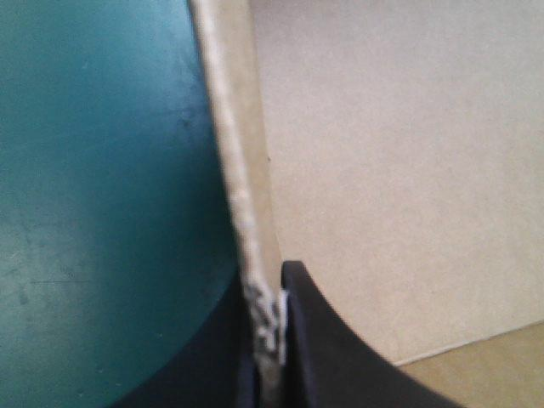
**depth from camera for the spot at pixel x=99, y=102**
6.8 inches

**Which is closest to the camera between the spot at pixel x=532, y=228 and the spot at pixel x=29, y=209?**
The spot at pixel x=29, y=209

**depth of the spot at pixel x=21, y=335**
7.1 inches

**I need the actual distance from the spot at pixel x=29, y=209 to the spot at pixel x=334, y=196, not the on-screen one.**
5.2 inches

**What's the depth of the spot at pixel x=210, y=368 in this frame?**
2.7 inches

**So how far away from us is the spot at pixel x=334, y=196 in this picture?**
7.9 inches

**How much distance separates the camera from the spot at pixel x=447, y=187?**
8.2 inches

